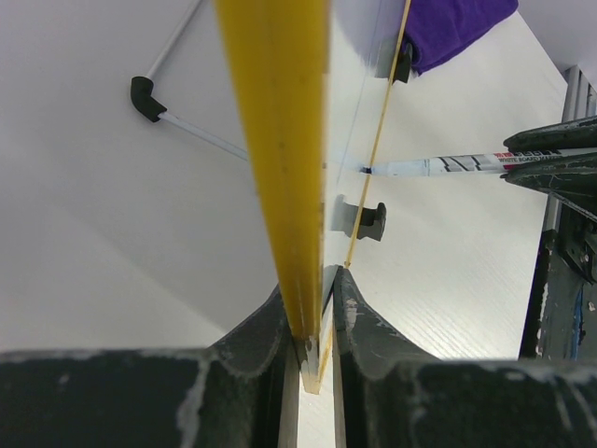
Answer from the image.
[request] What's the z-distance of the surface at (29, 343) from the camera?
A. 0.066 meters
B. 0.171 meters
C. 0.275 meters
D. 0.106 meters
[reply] B
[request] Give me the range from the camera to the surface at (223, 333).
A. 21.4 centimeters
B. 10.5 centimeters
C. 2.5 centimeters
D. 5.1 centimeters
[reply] A
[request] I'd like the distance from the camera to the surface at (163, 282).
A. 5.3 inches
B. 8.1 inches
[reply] B
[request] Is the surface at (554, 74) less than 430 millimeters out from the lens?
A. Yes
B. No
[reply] B
